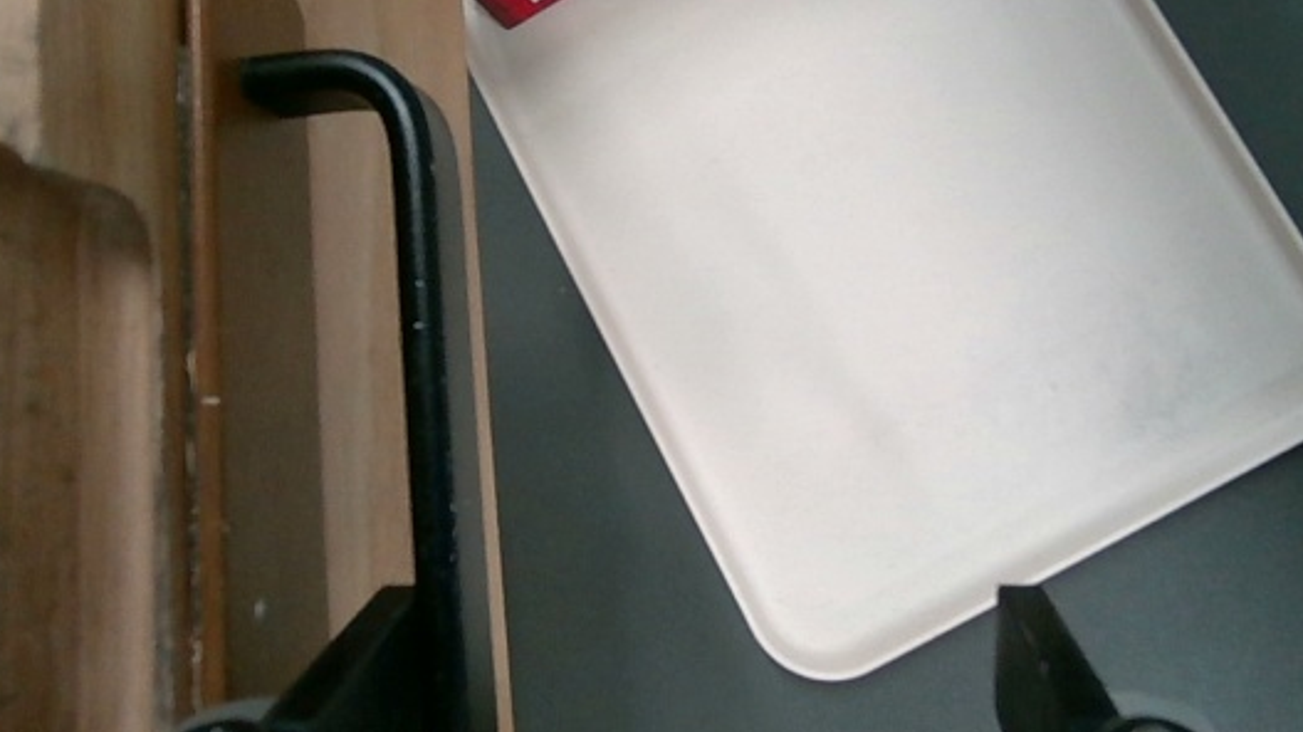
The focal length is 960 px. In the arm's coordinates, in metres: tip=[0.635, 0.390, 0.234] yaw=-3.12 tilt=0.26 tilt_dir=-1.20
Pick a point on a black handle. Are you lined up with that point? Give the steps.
Black handle: pixel (424, 424)
Where the gripper would land: (803, 472)
Error right in the image ≈ -0.036 m
Error up in the image ≈ 0.030 m
Image right, in the arm's axes = (cos(yaw), sin(yaw)) = (cos(-3.12), sin(-3.12)) = (-1.000, -0.022)
Image up, in the arm's axes = (-sin(yaw), cos(yaw)) = (0.022, -1.000)
Move = error right · image right + error up · image up = -0.036 · (-1.000, -0.022) + 0.030 · (0.022, -1.000) = (0.037, -0.029) m
New position = tip + move = (0.635, 0.390) + (0.037, -0.029) = (0.672, 0.361) m
Distance to move = √(0.037² + (-0.029)²) = 0.047 m
Lined up (within 0.02 m)? 0.047 ≥ 0.02, so no
